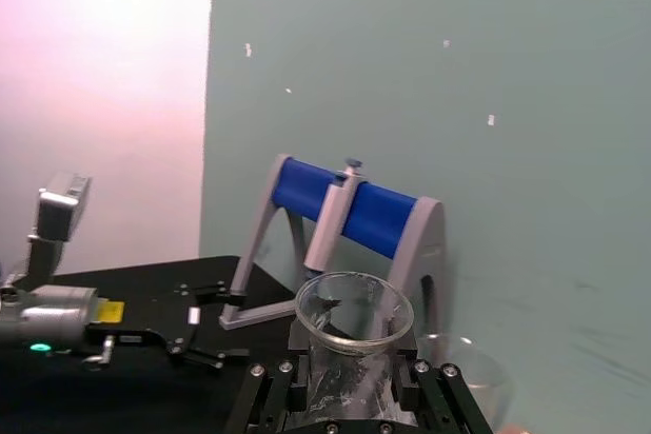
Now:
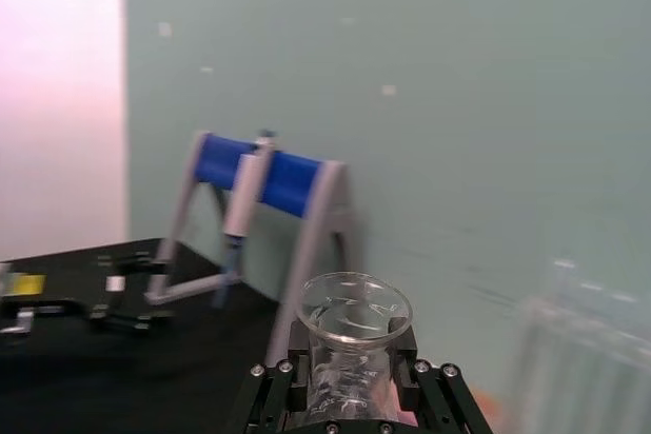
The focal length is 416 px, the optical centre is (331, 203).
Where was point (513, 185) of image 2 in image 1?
[649, 238]
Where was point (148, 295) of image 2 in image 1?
[219, 318]
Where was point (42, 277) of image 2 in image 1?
[122, 304]
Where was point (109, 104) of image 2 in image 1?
[191, 123]
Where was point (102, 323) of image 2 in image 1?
[178, 358]
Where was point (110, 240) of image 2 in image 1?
[183, 254]
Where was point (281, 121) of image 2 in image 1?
[364, 148]
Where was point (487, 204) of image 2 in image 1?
[611, 257]
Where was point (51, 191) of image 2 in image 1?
[134, 204]
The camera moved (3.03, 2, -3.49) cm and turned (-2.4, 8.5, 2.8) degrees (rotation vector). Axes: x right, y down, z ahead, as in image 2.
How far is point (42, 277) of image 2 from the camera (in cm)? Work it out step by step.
Same point in image 1: (122, 304)
Lens distortion: small
Corrected for the turn = (122, 304) rotated by (2.4, -8.5, -2.8) degrees = (46, 306)
Disparity in y = 306 - 277 = 29 px
Pixels from centre = 306 - 203 = 103 px
Depth = (focal length * move down - pixels from centre * move ahead) / disparity = (416 * 2 - 103 * (-3.49)) / 29 = (832 - (-359.47)) / 29 = 1191.47 / 29 = 41.1 cm
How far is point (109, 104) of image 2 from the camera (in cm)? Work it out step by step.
Same point in image 1: (191, 123)
Lens distortion: small
Corrected for the turn = (191, 123) rotated by (2.4, -8.5, -2.8) degrees = (112, 108)
Disparity in y = 108 - 104 = 4 px, too small to triangulate
Estimated depth ~ 102.3 cm
